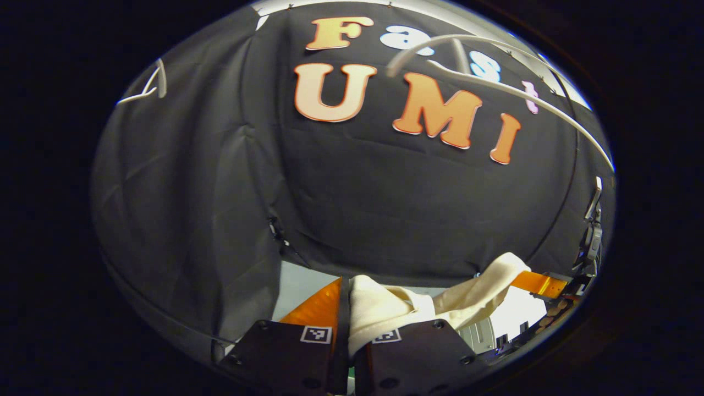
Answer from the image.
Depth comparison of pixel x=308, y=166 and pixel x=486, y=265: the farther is pixel x=486, y=265.
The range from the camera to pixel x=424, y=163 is 69.6 centimetres.
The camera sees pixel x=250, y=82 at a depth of 55.2 centimetres.
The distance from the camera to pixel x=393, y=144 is 68.3 centimetres.
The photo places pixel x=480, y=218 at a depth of 78.2 centimetres.
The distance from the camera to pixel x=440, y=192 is 74.5 centimetres.
